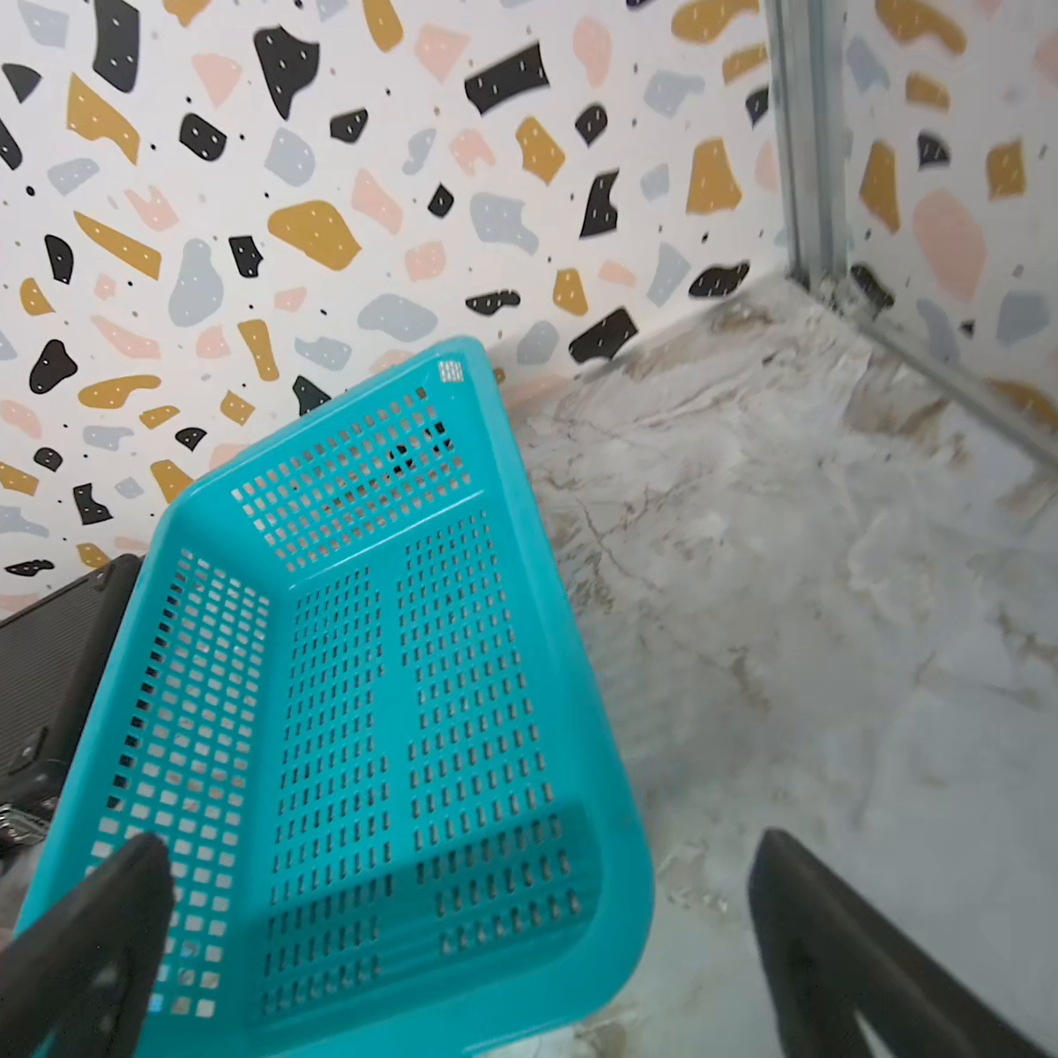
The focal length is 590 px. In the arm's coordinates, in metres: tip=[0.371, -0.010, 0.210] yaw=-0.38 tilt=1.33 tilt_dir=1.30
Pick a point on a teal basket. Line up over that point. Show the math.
Teal basket: pixel (346, 725)
Going straight down, the gripper lands at: (610, 1002)
Offset right in the image ~ -0.159 m
Offset up in the image ~ 0.158 m
Image right, in the arm's axes = (cos(yaw), sin(yaw)) = (cos(-0.38), sin(-0.38)) = (0.929, -0.371)
Image up, in the arm's axes = (-sin(yaw), cos(yaw)) = (0.371, 0.929)
Move = offset right * image right + offset up * image up = -0.159 * (0.929, -0.371) + 0.158 * (0.371, 0.929) = (-0.089, 0.206) m
Target = tip + move = (0.371, -0.010) + (-0.089, 0.206) = (0.282, 0.196) m
Length of the move = sqrt((-0.089)**2 + 0.206**2) = 0.224 m
Lined up to begin with (within 0.02 m)? 0.224 >= 0.02, so no
